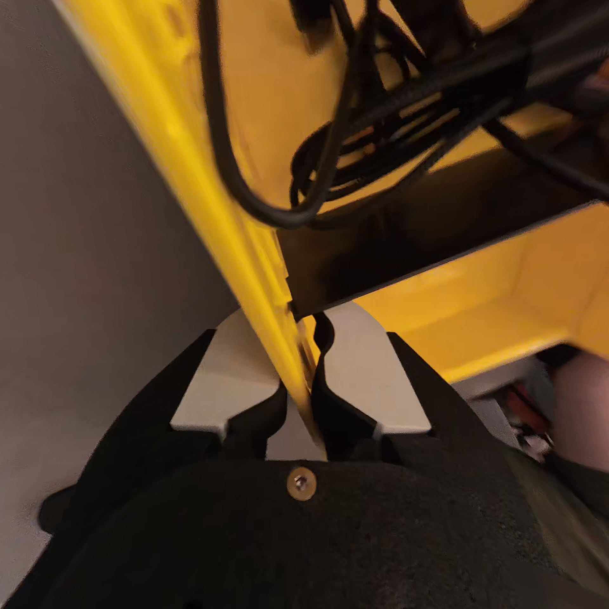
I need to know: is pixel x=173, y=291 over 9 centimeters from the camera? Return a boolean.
True

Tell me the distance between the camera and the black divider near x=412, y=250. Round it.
Roughly 10 centimeters

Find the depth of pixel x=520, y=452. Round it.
Roughly 38 centimeters

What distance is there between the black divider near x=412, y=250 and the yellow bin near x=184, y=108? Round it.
Roughly 9 centimeters

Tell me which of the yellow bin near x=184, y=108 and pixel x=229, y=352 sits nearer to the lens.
The yellow bin near x=184, y=108

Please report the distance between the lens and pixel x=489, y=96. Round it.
Roughly 8 centimeters

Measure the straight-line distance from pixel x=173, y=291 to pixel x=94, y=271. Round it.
Roughly 4 centimeters

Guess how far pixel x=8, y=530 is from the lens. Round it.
Roughly 27 centimeters

